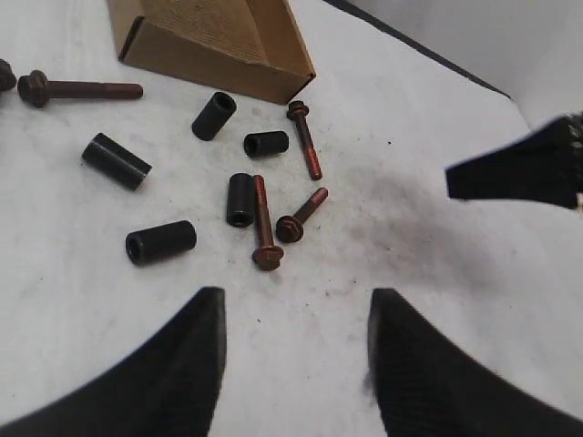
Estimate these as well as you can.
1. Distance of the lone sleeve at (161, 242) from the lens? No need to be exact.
24 centimeters.
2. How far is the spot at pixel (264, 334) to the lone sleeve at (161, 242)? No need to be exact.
8 centimeters.
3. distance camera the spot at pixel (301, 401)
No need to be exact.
26 centimeters.
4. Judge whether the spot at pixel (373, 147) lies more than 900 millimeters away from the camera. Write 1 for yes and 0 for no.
0
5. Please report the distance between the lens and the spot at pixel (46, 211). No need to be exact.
23 centimeters.
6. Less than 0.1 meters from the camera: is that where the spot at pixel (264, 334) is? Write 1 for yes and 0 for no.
0
